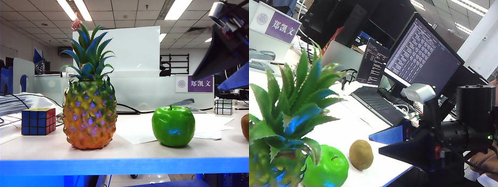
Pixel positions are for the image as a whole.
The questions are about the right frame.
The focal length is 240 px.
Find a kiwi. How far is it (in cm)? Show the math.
Location: (361, 154)
Edges: (361, 139), (361, 170)
Size in the image = 170 - 139 = 31 px
Physical size: about 7.0 cm
Distance from the camera = focal length * physical size / size in the image = 240 * 7.0 / 31 = 54.2 cm
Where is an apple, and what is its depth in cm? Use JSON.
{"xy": [326, 169], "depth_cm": 38.1}
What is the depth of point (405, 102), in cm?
164.0
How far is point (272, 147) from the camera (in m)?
0.213
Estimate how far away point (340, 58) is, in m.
1.154
